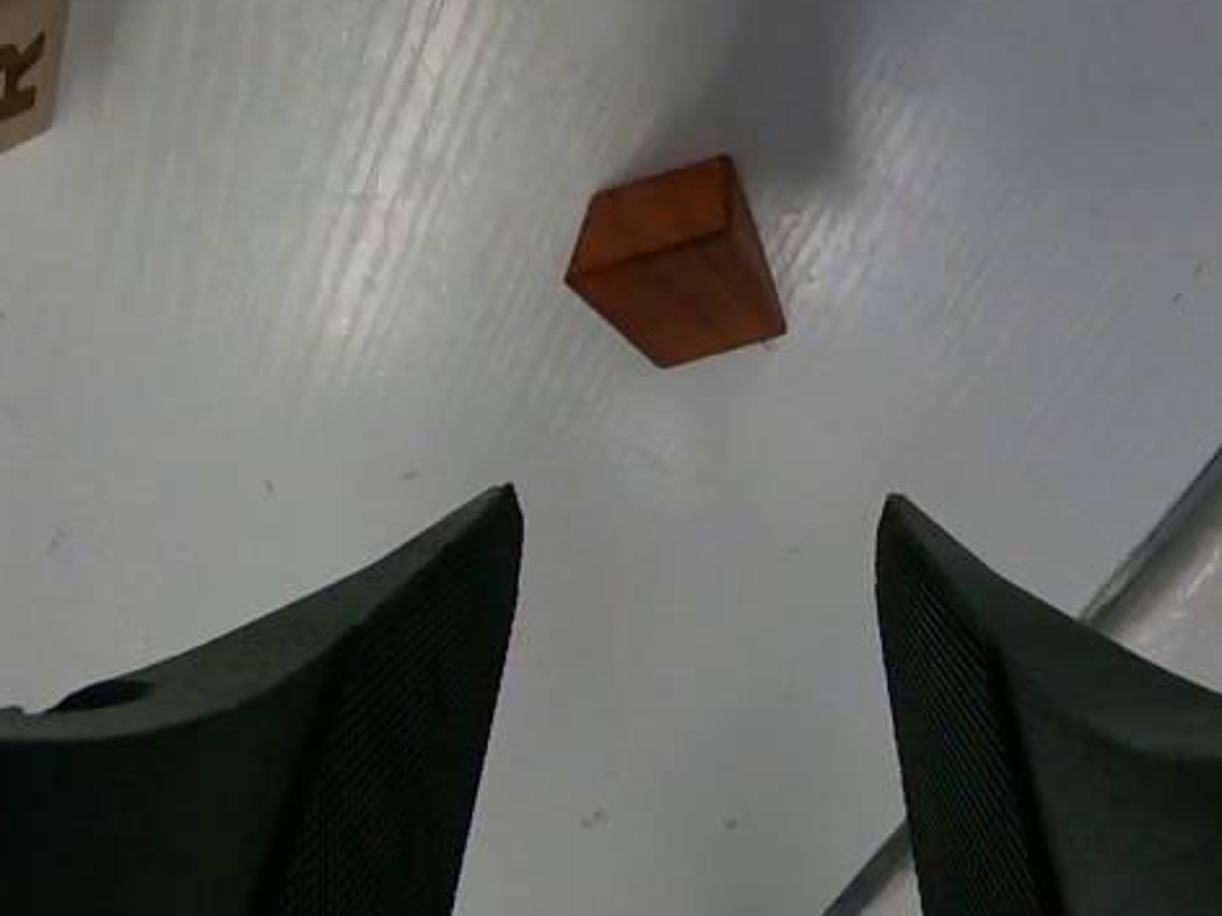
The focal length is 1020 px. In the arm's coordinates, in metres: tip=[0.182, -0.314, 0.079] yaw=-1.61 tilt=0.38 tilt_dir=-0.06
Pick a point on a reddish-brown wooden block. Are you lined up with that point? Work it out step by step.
Reddish-brown wooden block: at (670, 258)
Going straight down, the gripper lands at: (703, 335)
Error right in the picture ≈ -0.004 m
Error up in the picture ≈ 0.025 m
Picture right, in the arm's axes = (cos(yaw), sin(yaw)) = (cos(-1.61), sin(-1.61)) = (-0.039, -0.999)
Picture up, in the arm's axes = (-sin(yaw), cos(yaw)) = (0.999, -0.039)
Move = error right × picture right + error up × picture up = -0.004 × (-0.039, -0.999) + 0.025 × (0.999, -0.039) = (0.025, 0.003) m
Target = tip + move = (0.182, -0.314) + (0.025, 0.003) = (0.207, -0.311) m
Distance to move = √(0.025² + 0.003²) = 0.025 m
Lined up (within 0.02 m)? 0.025 ≥ 0.02, so no
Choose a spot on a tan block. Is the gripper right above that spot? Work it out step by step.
Tan block: at (24, 1)
Going straight down, the gripper lands at: (703, 335)
Error right in the picture ≈ -0.115 m
Error up in the picture ≈ 0.062 m
Picture right, in the arm's axes = (cos(yaw), sin(yaw)) = (cos(-1.61), sin(-1.61)) = (-0.039, -0.999)
Picture up, in the arm's axes = (-sin(yaw), cos(yaw)) = (0.999, -0.039)
Move = error right × picture right + error up × picture up = -0.115 × (-0.039, -0.999) + 0.062 × (0.999, -0.039) = (0.066, 0.112) m
Target = tip + move = (0.182, -0.314) + (0.066, 0.112) = (0.248, -0.202) m
Distance to move = √(0.066² + 0.112²) = 0.130 m
Lined up (within 0.02 m)? 0.130 ≥ 0.02, so no
